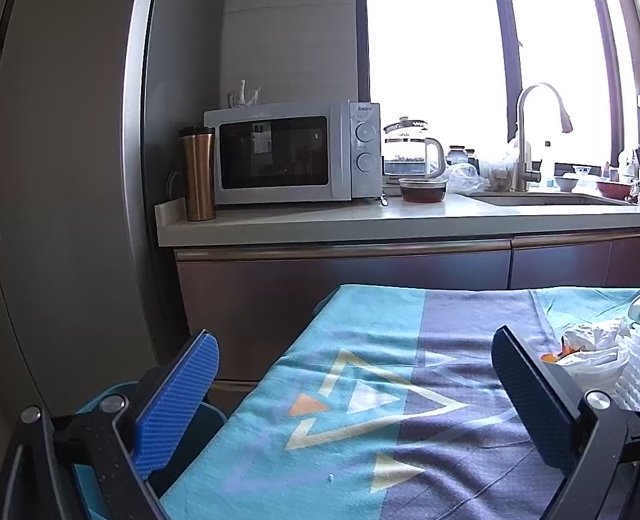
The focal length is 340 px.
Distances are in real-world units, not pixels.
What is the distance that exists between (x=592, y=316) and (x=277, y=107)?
2.502 feet

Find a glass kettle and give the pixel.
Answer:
(410,152)

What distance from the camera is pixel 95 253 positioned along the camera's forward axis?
0.573 metres

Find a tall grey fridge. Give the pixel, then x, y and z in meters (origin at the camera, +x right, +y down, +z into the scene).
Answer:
[76,152], at (-0.486, -0.195, 0.518)

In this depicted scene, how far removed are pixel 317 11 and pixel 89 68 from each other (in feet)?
2.845

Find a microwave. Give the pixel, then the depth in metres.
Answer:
(291, 152), 0.788 metres

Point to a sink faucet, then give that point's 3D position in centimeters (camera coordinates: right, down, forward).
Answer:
[521, 143], at (73.8, -42.3, 104.2)

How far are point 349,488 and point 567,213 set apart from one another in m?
0.746

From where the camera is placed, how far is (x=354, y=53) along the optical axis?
3.447ft

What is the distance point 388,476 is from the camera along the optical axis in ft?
0.631

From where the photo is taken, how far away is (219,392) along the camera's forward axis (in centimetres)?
76.3

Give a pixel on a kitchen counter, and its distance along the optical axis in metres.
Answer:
(330, 224), 0.647 metres

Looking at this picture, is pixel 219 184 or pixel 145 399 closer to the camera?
pixel 145 399

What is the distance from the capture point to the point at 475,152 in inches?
43.59

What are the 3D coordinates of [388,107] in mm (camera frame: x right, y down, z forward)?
(262, -599, 1223)

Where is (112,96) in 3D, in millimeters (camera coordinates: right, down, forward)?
(-394, -289, 492)

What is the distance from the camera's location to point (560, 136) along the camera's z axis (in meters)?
1.108

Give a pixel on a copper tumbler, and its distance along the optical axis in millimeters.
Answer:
(198, 175), 679 millimeters

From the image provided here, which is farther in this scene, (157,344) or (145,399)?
(157,344)

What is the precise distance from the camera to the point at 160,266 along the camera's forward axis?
675mm

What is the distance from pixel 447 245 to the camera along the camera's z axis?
65.2 cm

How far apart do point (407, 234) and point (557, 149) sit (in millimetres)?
1015

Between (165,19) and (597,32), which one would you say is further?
(597,32)
